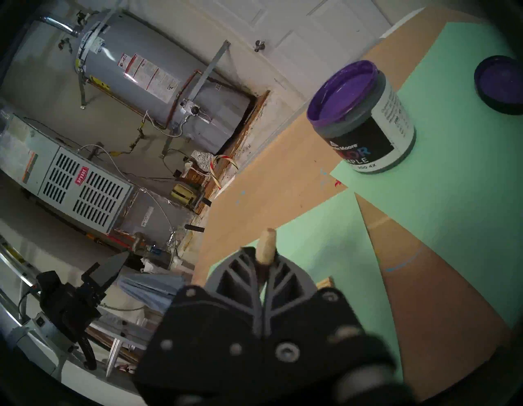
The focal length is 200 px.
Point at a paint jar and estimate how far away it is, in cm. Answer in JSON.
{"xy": [356, 112], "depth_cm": 13.6}
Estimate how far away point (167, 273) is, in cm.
125.8
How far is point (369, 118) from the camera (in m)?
0.137
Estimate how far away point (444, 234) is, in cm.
11.1
